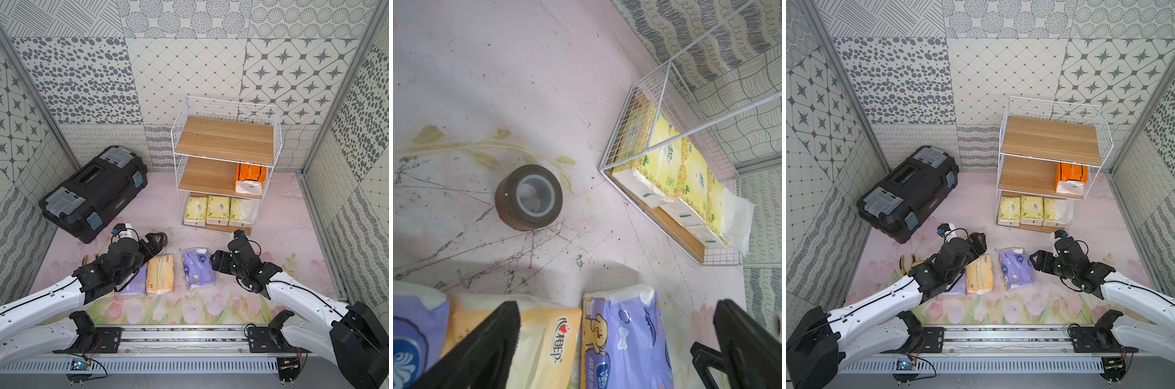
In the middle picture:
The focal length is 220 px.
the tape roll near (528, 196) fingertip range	14.2 centimeters
